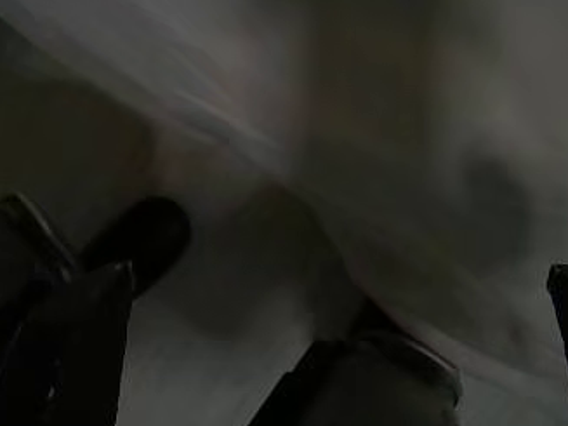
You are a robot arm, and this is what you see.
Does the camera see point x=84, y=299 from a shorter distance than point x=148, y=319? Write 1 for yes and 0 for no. 1
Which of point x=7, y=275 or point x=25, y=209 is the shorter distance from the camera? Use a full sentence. Between point x=7, y=275 and point x=25, y=209, the lens is nearest to point x=7, y=275.
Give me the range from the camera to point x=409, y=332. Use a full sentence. The picture puts point x=409, y=332 at a depth of 0.284 metres.
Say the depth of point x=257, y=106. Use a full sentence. In camera coordinates, point x=257, y=106 has a depth of 0.216 metres.
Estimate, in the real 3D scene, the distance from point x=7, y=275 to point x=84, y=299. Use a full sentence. In the real scene, point x=7, y=275 and point x=84, y=299 are separated by 0.255 metres, point to point.
